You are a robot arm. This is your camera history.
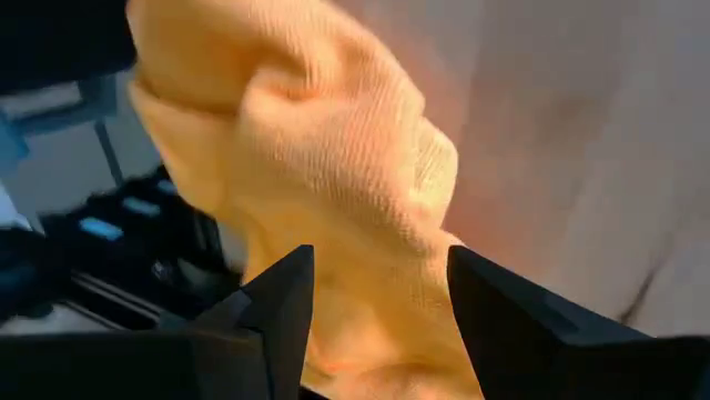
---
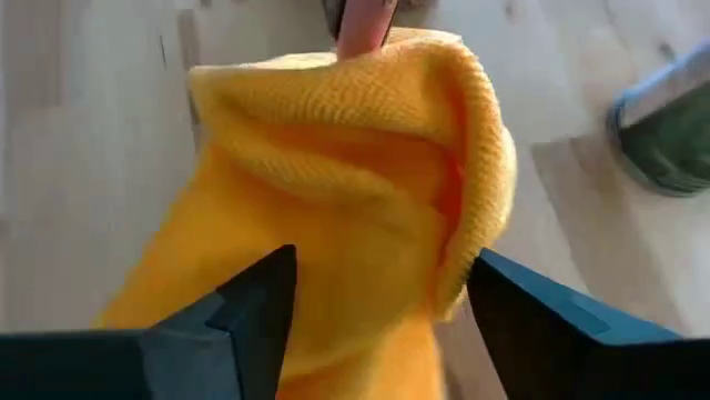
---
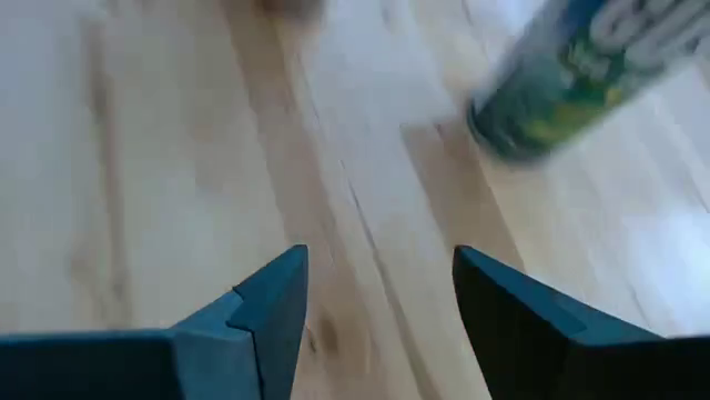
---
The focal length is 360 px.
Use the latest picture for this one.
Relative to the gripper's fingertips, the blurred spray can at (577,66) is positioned 8.9 cm right, 5.6 cm up and 7.5 cm forward.
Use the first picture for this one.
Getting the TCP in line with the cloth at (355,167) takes 1.1 cm left and 2.6 cm up.
